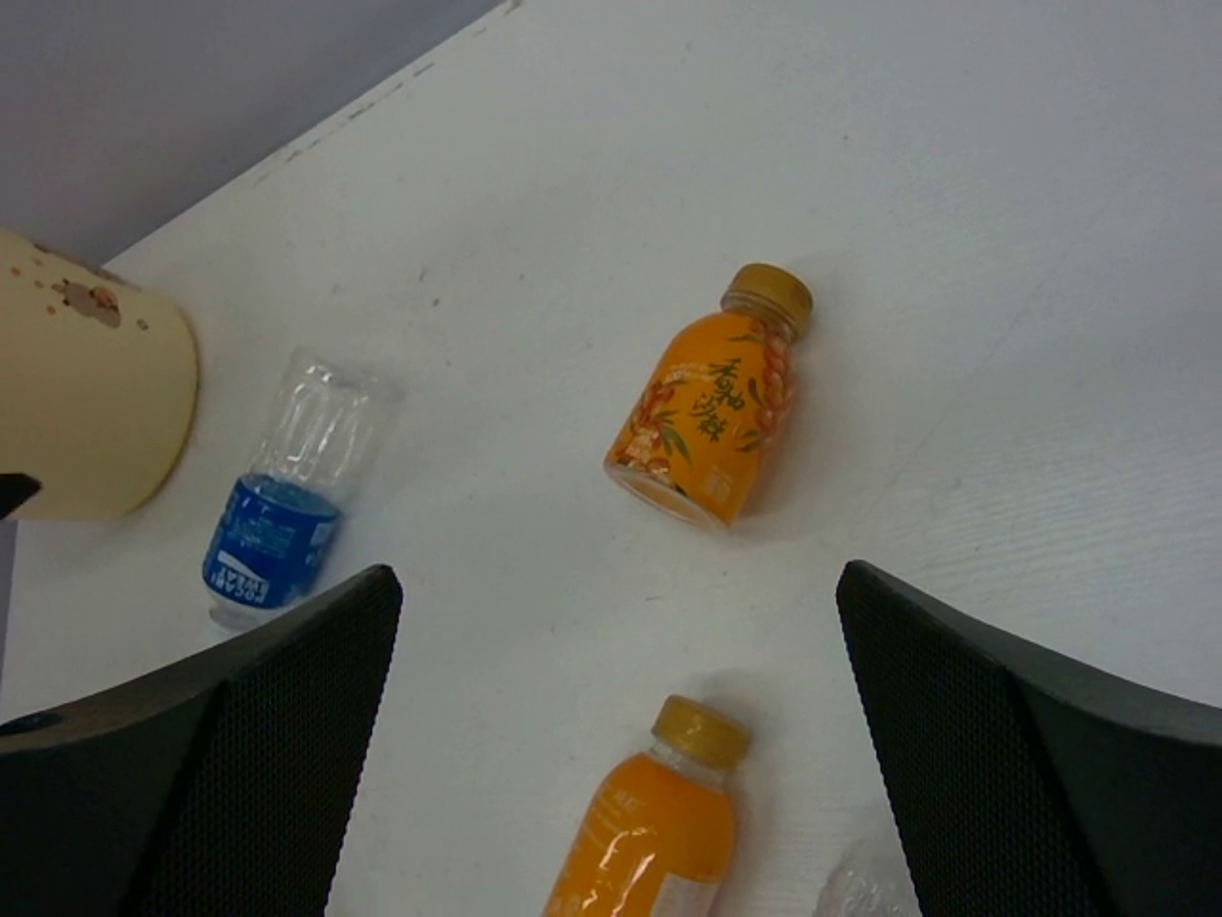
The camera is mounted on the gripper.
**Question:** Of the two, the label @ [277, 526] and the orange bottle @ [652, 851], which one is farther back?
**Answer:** label

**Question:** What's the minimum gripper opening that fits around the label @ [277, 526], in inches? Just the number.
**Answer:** 2.6

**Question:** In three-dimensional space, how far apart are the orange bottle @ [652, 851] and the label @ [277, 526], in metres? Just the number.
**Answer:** 0.305

